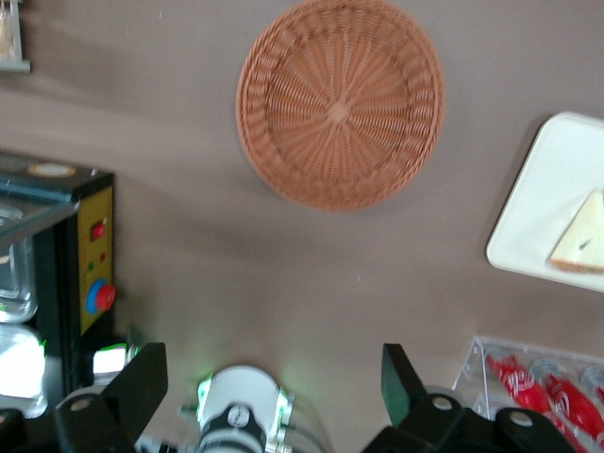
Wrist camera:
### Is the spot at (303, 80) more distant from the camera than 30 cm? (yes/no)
yes

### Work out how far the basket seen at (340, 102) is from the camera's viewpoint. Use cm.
55.3 cm

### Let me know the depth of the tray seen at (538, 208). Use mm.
613 mm

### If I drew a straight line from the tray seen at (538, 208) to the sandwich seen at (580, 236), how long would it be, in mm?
98 mm

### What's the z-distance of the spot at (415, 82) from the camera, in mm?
526 mm

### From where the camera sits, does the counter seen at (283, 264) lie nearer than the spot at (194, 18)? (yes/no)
no

